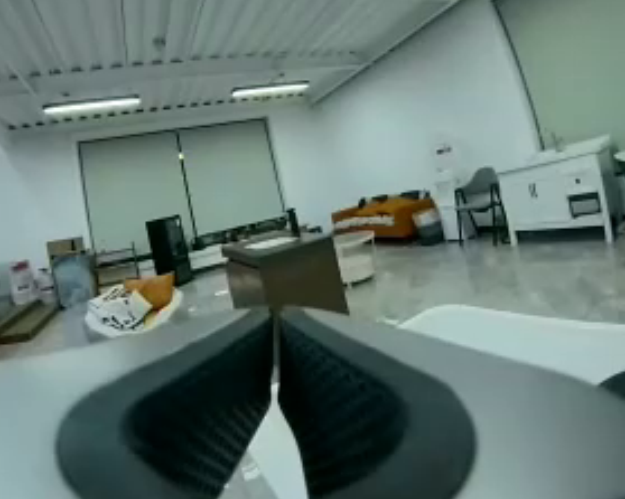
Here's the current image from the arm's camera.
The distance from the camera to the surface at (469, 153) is 3889 mm.
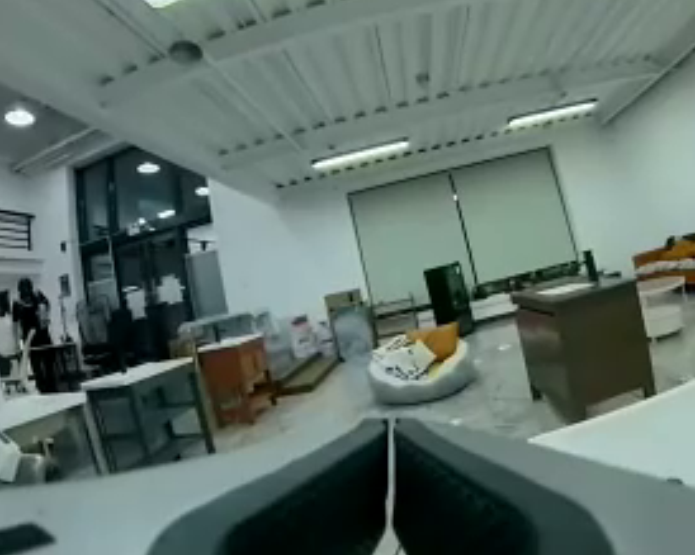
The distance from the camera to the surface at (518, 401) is 2496 mm.
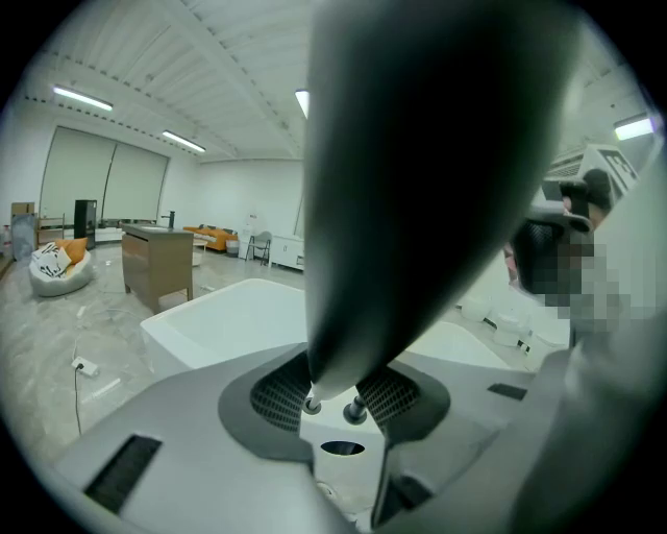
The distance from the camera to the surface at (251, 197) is 3801 mm.
